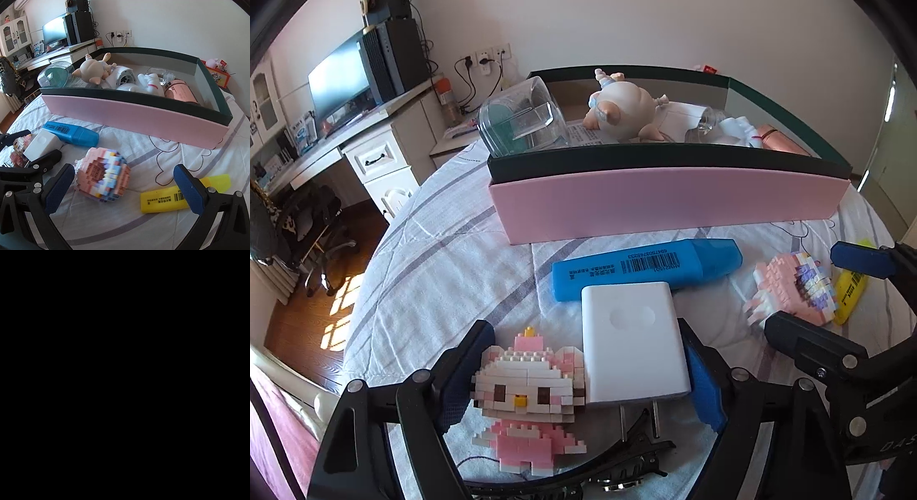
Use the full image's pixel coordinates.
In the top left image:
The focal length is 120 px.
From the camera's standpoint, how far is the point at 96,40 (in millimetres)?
1056

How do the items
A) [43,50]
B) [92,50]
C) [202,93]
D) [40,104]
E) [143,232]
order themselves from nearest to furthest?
[143,232], [202,93], [40,104], [92,50], [43,50]

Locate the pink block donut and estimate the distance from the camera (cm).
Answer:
(104, 179), 9.5 cm

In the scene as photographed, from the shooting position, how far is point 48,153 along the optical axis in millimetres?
121

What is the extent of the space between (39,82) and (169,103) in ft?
0.658

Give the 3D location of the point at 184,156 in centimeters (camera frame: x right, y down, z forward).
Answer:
(7.1, 3.7, 12.5)

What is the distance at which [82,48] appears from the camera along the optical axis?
3.042ft

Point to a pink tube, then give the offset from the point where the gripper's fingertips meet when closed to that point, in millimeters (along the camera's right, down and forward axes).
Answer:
[181,92], offset (74, -87, 11)

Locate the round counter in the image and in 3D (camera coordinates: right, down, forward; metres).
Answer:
(221, 153), at (0.131, 0.037, 0.116)

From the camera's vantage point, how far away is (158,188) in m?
0.104

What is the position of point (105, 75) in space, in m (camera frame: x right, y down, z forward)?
(-0.032, -0.081, 0.179)

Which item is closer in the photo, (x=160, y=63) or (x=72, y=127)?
(x=72, y=127)

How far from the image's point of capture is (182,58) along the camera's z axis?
0.812 feet

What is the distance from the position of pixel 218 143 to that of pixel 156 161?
0.099m

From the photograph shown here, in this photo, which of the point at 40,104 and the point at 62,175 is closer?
the point at 62,175

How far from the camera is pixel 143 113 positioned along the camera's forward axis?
12.7cm

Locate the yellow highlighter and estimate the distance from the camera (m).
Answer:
(165, 200), 0.086 m

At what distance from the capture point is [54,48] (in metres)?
1.135

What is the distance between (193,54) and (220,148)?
1.272 meters

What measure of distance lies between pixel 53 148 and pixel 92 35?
1.384 meters

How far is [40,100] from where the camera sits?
0.772 ft
